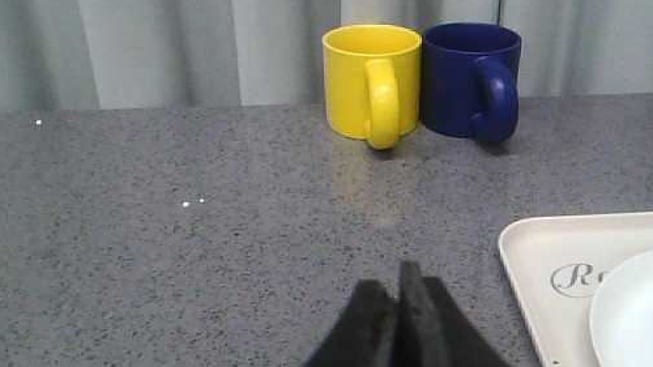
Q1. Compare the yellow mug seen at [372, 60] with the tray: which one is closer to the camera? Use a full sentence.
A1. Checking the yellow mug seen at [372, 60] against the tray, the one with less depth is the tray.

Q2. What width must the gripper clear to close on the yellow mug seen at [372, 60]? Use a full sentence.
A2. The yellow mug seen at [372, 60] is approximately 8.3 cm in width.

